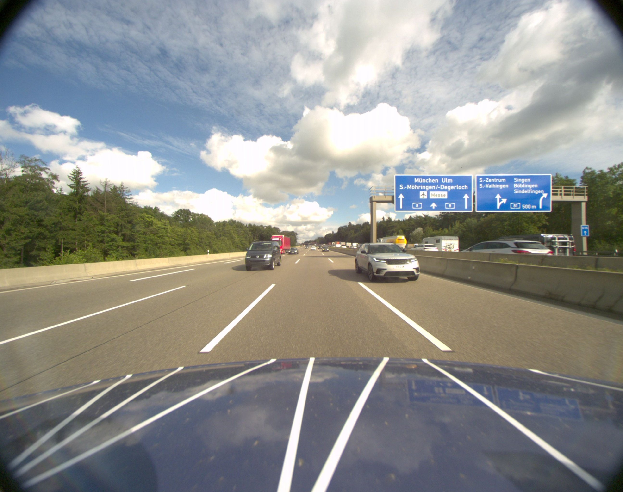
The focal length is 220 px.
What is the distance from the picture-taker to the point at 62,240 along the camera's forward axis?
41.6 meters

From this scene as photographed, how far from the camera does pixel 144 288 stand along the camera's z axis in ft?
31.6

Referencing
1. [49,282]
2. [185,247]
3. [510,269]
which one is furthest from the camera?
[185,247]

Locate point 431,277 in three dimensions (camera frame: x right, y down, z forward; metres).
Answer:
(5.81, 1.39, 10.68)

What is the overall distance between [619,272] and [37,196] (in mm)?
58341

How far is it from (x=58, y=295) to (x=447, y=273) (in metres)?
16.3

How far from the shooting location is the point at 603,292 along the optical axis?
4.71 m

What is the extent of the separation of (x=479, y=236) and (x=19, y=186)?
85410 mm

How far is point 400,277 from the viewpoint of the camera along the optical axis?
1070cm

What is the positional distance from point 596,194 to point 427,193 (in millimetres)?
24412

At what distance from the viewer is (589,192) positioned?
28.8 metres

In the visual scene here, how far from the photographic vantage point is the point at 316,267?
1672 centimetres

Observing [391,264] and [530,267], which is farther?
[391,264]

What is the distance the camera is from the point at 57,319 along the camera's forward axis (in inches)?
217

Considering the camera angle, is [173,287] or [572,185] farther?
[572,185]

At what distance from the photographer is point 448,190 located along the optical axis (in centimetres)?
2516

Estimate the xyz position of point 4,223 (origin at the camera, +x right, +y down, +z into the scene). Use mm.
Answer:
(-40298, -3219, 28575)

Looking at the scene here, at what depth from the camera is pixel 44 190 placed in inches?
1447

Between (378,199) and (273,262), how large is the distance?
1618cm

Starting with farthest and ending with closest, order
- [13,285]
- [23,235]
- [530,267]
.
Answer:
1. [23,235]
2. [13,285]
3. [530,267]

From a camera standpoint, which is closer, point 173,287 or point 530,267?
point 530,267

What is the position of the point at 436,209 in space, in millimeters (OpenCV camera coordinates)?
(14249, -4518, 25159)

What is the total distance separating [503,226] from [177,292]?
5507 cm
